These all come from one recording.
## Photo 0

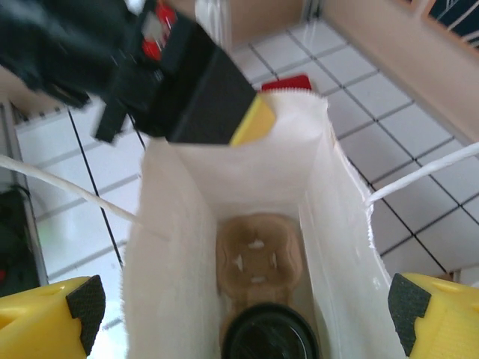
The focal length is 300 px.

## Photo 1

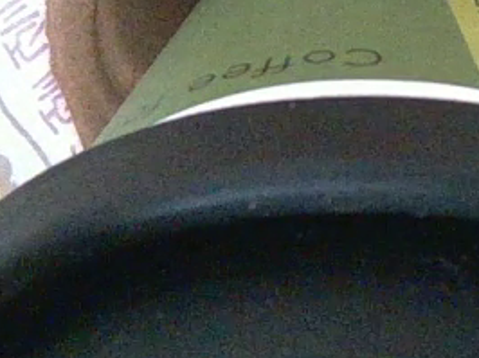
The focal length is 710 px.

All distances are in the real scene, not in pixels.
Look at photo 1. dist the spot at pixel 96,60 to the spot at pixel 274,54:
2.7 in
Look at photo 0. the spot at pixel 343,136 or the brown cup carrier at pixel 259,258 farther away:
the spot at pixel 343,136
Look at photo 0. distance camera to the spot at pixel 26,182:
19.3 in
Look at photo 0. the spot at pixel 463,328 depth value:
2.5 in
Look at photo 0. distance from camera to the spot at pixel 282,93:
7.3 in
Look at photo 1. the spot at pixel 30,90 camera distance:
7.1 in
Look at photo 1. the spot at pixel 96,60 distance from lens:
5.3 in
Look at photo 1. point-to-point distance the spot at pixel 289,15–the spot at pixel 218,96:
0.8 in
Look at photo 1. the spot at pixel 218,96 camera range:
2.7 in
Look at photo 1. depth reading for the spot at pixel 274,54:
2.9 in
